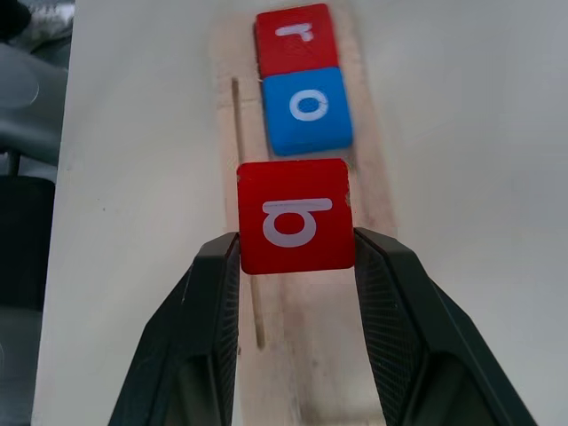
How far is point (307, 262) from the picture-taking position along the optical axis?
0.10 meters

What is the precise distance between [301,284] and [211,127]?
7.7 cm

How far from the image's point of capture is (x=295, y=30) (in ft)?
0.50

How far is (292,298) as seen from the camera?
0.429 ft

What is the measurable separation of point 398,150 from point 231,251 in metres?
0.09

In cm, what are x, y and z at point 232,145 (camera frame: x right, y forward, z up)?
(-2.0, 14.9, 2.8)

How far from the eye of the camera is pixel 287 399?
122mm

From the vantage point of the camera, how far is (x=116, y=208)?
0.15 m

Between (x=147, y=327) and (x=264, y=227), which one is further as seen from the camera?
(x=264, y=227)

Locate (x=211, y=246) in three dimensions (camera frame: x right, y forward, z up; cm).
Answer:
(-1.6, 8.5, -0.8)

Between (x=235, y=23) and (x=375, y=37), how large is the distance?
0.06m

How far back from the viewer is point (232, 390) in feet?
0.25

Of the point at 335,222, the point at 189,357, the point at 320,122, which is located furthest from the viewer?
the point at 320,122

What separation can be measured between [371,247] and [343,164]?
2.8 cm

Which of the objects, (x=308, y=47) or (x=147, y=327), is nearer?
(x=147, y=327)

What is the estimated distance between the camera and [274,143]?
5.59 inches

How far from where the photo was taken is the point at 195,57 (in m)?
0.16

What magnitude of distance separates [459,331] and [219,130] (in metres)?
0.12

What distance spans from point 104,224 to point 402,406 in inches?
5.38

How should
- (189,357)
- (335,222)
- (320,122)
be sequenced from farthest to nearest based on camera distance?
(320,122), (335,222), (189,357)

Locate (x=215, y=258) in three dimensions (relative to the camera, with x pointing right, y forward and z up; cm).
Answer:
(-1.4, 7.6, -1.0)

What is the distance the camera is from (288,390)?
0.12 meters

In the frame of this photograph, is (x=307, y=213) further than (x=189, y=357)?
Yes
